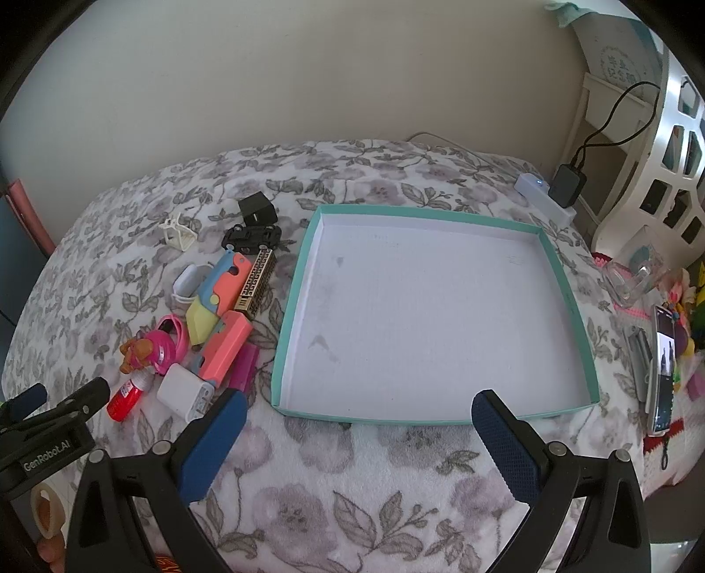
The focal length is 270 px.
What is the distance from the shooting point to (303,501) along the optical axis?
0.171 metres

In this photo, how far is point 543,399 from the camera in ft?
0.666

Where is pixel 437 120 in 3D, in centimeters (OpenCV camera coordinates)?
(16.9, -40.1, 45.0)

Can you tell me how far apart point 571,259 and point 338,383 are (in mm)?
365

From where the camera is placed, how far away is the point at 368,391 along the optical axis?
220mm

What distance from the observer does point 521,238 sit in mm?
307

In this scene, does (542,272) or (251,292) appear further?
(542,272)

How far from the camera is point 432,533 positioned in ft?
0.499

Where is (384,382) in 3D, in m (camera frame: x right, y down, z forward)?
(0.023, 0.061, 0.223)

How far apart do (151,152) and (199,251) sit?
1.710ft

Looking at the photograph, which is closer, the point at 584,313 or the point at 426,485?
the point at 426,485

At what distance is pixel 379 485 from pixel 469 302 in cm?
19.4

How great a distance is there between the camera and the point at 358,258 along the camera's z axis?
0.295m

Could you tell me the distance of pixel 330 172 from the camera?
40.3 cm

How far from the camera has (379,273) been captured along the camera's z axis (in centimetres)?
28.4

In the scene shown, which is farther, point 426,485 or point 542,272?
point 542,272

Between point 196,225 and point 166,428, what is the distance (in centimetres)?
29.9

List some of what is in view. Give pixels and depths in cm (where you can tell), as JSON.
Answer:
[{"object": "white power strip", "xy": [543, 196], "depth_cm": 34.3}, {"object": "gold patterned bar", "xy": [258, 282], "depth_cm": 26.3}, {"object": "black adapter", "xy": [258, 210], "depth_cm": 31.3}, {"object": "teal box tray", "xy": [432, 318], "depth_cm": 25.4}, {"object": "phone", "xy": [663, 375]}]
